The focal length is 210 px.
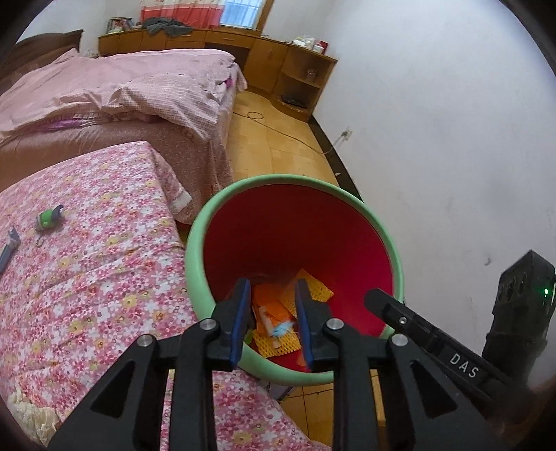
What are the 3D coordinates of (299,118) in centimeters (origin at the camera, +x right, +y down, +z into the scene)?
(26.3, -121.8, 211.5)

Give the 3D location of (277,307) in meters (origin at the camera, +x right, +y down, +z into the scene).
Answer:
(0.005, 0.142, 0.375)

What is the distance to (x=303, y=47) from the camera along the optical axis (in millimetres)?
1637

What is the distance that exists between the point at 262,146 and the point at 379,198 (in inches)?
35.60

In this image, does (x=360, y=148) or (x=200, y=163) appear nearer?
(x=200, y=163)

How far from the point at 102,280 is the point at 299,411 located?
0.75m

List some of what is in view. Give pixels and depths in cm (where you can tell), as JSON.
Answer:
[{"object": "bin", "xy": [195, 243], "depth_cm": 16.5}, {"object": "wrench", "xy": [8, 248]}, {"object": "crumpled wad", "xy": [31, 417]}, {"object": "small toy", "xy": [49, 218]}]

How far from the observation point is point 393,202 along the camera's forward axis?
992mm

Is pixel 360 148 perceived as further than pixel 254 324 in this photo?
Yes

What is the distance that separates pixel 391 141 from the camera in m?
1.01

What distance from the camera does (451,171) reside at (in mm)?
647

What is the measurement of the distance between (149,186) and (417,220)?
3.350 feet

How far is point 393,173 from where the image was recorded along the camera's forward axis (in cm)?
99.7

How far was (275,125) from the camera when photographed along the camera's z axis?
1.84m

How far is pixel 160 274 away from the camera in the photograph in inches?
6.37

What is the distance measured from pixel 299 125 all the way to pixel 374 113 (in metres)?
1.03

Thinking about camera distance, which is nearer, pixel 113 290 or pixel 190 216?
pixel 113 290

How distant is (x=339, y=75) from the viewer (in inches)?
60.26
